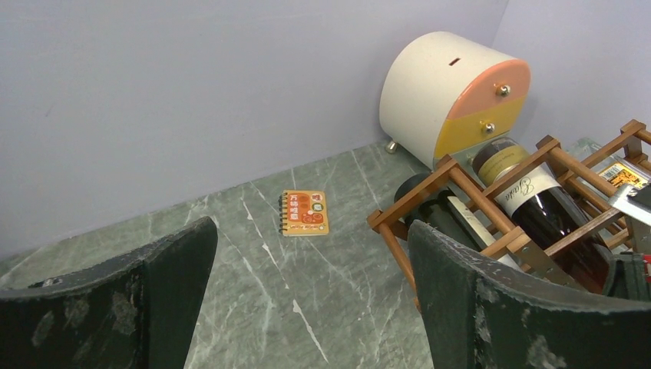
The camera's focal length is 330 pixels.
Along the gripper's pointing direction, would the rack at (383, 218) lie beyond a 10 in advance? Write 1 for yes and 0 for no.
0

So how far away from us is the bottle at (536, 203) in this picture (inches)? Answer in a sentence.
That's 16.8 in.

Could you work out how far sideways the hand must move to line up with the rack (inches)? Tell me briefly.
2.9 in to the right or so.

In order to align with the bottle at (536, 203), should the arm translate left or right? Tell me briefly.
Right.

